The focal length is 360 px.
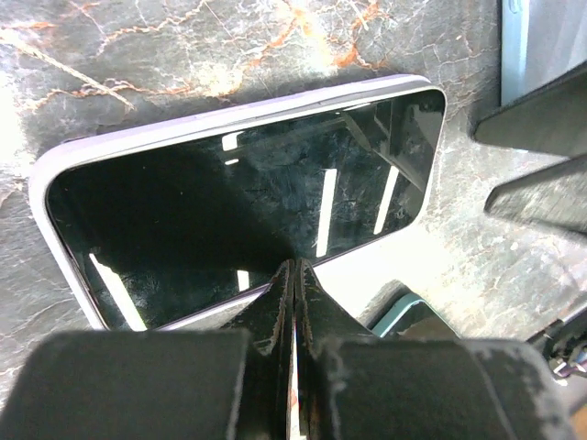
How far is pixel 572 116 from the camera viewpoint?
0.170 meters

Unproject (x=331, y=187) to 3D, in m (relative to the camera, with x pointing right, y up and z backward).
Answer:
(0.013, 0.013, -0.142)

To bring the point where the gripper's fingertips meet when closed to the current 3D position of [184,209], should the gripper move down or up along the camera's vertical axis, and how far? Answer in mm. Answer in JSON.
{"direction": "up", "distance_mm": 22}

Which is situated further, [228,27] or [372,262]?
[372,262]

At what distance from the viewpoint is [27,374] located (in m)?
0.033

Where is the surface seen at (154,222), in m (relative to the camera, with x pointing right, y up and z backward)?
(-0.045, 0.000, -0.112)

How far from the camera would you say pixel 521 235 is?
27.0 cm

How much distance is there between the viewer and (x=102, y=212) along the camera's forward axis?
0.102 meters

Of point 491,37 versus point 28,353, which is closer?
point 28,353

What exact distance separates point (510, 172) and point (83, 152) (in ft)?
0.762

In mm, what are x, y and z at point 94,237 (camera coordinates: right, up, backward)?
(-60, -5, -105)

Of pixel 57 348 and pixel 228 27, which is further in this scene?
pixel 228 27

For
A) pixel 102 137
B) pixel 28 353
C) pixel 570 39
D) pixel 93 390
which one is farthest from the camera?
pixel 570 39

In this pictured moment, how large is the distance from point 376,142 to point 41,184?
0.111 metres

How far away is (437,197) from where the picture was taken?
0.200 metres

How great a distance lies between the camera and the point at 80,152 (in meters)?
0.094

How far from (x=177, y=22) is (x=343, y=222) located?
9.5 cm

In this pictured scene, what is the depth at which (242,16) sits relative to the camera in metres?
0.113

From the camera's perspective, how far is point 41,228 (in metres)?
0.098

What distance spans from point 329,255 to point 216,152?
73 millimetres

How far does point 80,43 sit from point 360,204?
0.365 ft

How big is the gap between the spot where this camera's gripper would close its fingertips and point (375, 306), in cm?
8.8

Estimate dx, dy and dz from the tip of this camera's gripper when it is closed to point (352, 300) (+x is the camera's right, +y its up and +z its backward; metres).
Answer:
(0.032, -0.025, -0.052)

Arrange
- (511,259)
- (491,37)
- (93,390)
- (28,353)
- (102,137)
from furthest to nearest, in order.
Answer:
(511,259), (491,37), (28,353), (102,137), (93,390)

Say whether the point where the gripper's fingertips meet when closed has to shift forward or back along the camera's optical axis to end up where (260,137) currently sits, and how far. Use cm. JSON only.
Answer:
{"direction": "back", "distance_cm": 3.3}

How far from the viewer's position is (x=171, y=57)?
4.24 inches

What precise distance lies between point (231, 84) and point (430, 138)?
0.287 feet
